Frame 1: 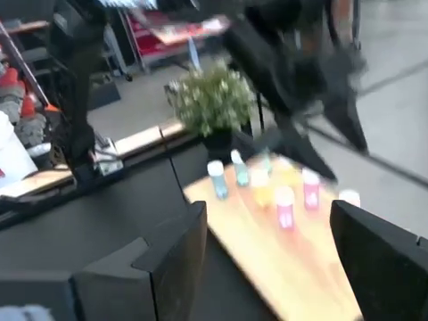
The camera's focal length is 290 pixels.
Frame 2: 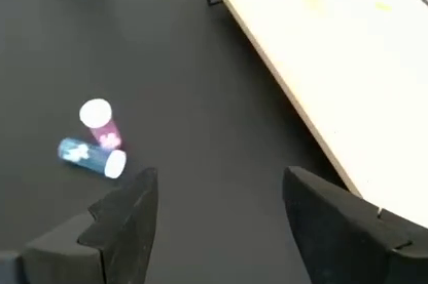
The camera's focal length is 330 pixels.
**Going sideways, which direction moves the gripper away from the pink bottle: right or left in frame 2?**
right

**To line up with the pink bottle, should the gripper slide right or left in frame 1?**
right

